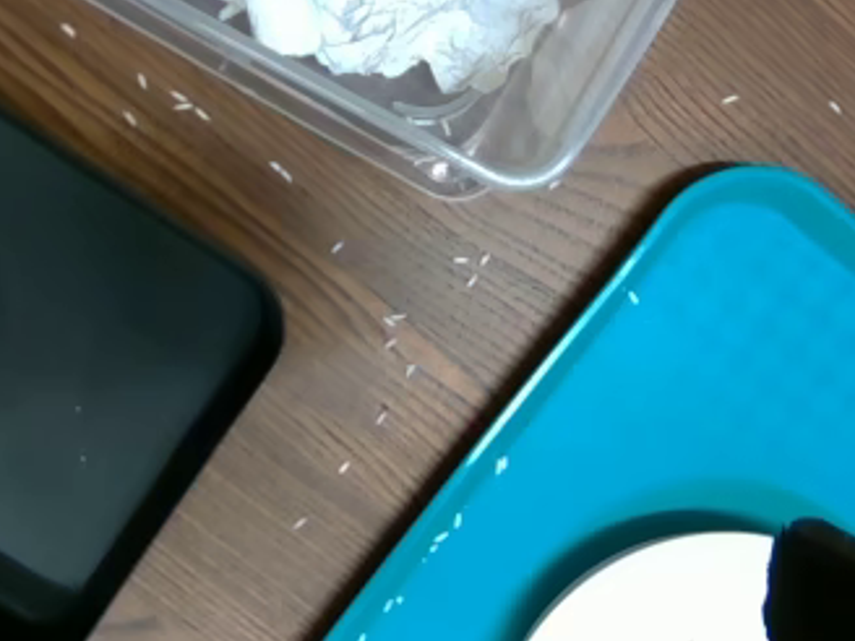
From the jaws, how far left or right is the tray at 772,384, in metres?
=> right by 0.173
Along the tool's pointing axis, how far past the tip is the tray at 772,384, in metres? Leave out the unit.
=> 0.229
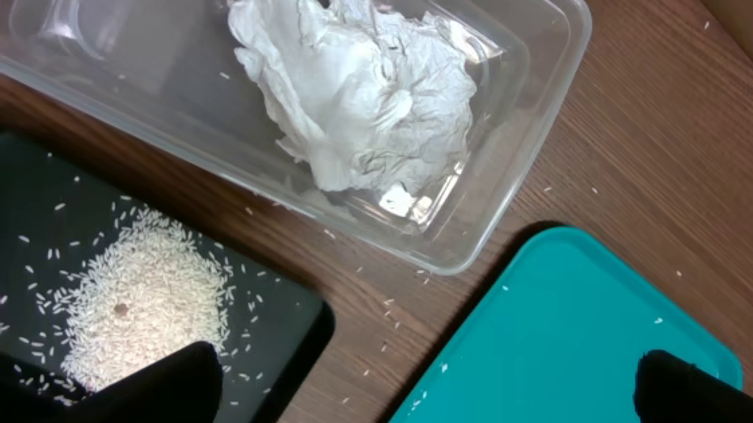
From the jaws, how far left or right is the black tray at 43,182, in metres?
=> left by 0.266
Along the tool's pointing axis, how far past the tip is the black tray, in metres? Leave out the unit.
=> 0.203
